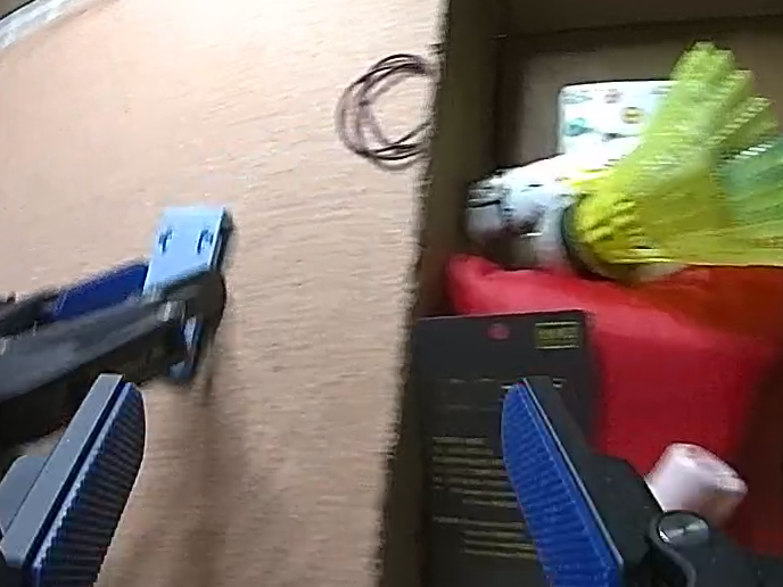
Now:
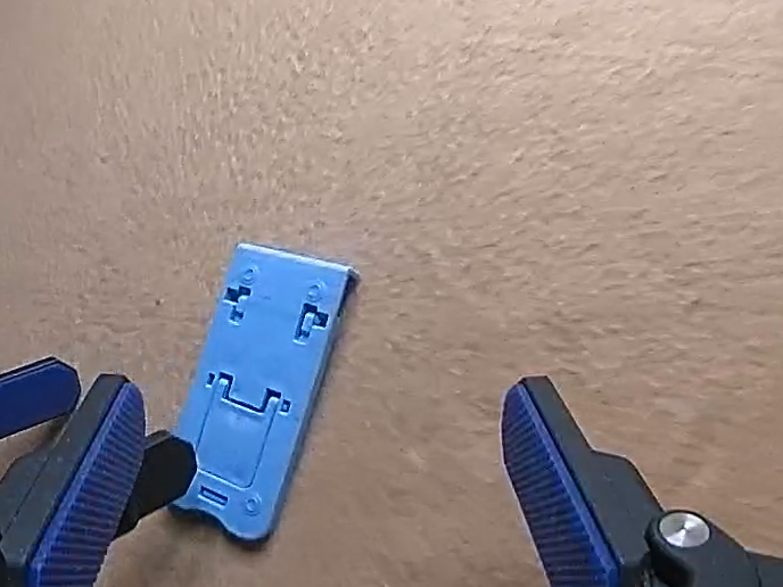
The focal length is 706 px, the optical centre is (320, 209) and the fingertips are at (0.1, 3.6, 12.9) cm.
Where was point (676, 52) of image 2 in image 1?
[273, 215]
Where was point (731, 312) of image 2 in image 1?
[294, 369]
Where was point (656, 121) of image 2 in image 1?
[257, 262]
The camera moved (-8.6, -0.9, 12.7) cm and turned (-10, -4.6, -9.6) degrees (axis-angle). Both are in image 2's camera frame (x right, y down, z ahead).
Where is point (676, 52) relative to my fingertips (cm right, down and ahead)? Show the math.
In image 1: (273, 215)
Lens distortion: too large to triangulate
Depth ~ 16.6 cm
Right of the camera ~ 9.4 cm
Down from the camera ~ -4.1 cm
From the fingertips = (right, down, depth) - fingertips = (9.4, -4.1, 16.6) - (0.1, 3.6, 12.9) = (9.3, -7.7, 3.7) cm
Between the fingers? no
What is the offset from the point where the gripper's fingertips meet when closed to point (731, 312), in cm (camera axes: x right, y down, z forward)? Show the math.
In image 1: (294, 369)
Lens distortion: too large to triangulate
Depth ~ 13.7 cm
Right of the camera ~ 9.2 cm
Down from the camera ~ 2.3 cm
From the fingertips = (right, down, depth) - fingertips = (9.2, 2.3, 13.7) - (0.1, 3.6, 12.9) = (9.1, -1.3, 0.8) cm
Between the fingers? no
